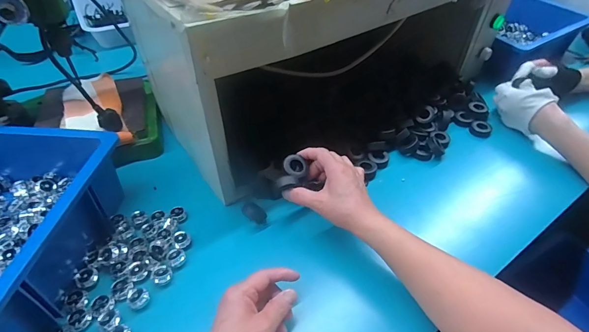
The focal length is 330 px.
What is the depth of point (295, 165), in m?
0.459
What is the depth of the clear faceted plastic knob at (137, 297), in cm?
39.0
